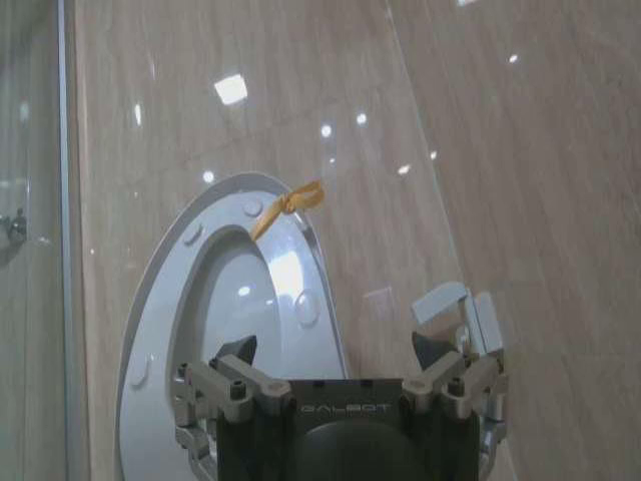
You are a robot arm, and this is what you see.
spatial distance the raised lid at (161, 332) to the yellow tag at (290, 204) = 29cm.
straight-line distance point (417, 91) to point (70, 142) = 108cm.
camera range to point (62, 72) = 108cm.
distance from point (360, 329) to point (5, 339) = 92cm.
